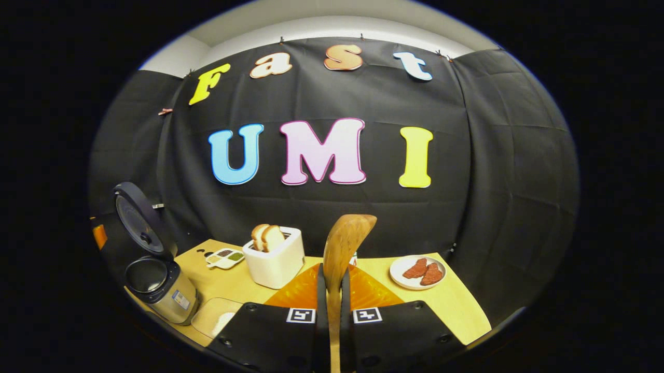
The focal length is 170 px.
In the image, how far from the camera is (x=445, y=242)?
28.75 inches

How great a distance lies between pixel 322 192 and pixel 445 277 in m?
0.625

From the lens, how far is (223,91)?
0.604m

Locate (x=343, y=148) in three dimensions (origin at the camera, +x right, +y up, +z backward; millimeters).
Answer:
(46, 199, -680)

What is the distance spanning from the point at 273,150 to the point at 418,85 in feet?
2.741

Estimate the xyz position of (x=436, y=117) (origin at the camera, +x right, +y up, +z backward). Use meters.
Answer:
(0.522, 0.416, -0.644)

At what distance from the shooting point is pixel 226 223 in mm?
726

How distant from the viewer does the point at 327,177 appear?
2.301ft

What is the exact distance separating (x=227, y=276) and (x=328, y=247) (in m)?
0.583

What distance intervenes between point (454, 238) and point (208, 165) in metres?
1.404

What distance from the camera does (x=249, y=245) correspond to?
1.434ft

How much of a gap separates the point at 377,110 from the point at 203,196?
0.985 metres

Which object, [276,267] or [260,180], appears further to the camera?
[260,180]

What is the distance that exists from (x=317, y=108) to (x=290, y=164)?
310 millimetres

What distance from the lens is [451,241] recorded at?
729 millimetres

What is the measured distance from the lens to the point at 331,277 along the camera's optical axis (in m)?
0.106

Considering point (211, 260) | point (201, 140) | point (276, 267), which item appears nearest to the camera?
point (276, 267)

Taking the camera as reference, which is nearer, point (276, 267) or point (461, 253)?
point (276, 267)

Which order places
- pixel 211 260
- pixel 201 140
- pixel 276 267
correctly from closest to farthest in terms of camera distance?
pixel 276 267 < pixel 211 260 < pixel 201 140

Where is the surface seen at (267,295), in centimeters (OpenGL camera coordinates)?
(-19.9, -36.5, -38.4)

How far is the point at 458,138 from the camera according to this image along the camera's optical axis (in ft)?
2.137

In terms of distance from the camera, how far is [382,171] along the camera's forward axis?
68.9 centimetres

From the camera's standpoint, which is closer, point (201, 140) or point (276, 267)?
point (276, 267)
